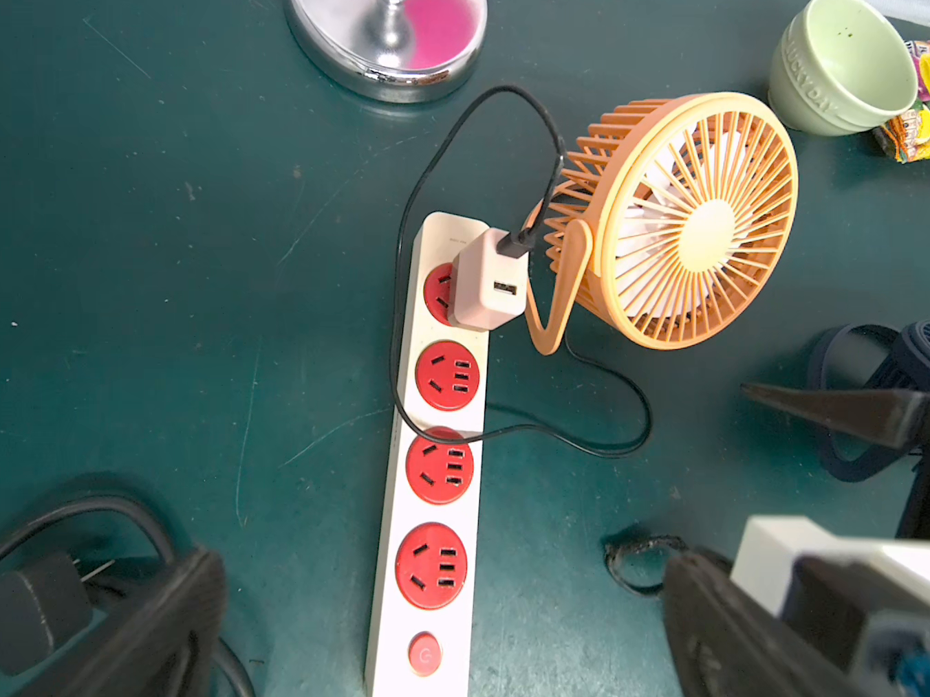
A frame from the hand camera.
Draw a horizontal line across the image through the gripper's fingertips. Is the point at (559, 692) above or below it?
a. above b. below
b
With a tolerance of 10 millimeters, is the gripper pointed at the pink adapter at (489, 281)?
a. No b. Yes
a
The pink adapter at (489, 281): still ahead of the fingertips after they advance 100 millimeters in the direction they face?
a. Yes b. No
a
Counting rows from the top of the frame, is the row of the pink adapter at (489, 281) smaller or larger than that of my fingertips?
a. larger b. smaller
b
